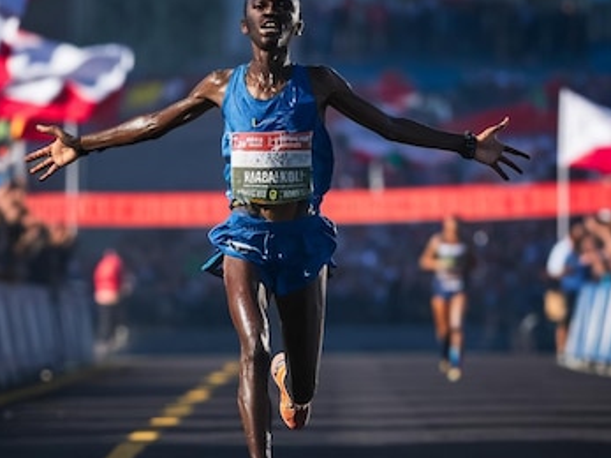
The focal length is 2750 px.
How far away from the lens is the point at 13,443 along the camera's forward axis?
1780 centimetres

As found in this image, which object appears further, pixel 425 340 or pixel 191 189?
pixel 191 189

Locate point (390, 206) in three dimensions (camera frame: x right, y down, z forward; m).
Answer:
(2.05, -0.53, 66.59)

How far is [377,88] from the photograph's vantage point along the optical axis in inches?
2935

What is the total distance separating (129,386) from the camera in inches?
1160

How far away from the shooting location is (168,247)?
72089 millimetres

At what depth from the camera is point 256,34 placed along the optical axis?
1082cm

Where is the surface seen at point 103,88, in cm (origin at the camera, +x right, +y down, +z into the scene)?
(-304, -210, 4127)

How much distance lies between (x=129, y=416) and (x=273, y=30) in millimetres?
11072

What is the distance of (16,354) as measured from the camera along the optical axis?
31.8 metres

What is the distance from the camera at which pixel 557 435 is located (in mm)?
18181

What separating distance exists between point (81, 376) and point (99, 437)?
55.4 feet

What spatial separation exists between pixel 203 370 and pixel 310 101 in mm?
24542

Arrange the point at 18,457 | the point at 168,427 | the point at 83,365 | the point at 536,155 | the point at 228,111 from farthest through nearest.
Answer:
the point at 536,155 > the point at 83,365 > the point at 168,427 > the point at 18,457 > the point at 228,111

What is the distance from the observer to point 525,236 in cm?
6875

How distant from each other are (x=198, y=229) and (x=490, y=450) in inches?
2258

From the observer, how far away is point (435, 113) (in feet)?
255

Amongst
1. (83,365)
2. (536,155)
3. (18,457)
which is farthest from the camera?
(536,155)

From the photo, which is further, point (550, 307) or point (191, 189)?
point (191, 189)

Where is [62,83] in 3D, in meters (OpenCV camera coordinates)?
(-3.64, -2.17, 41.14)

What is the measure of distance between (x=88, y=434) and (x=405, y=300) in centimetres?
4948

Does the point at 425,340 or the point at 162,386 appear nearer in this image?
the point at 162,386

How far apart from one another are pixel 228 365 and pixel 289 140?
2730 cm
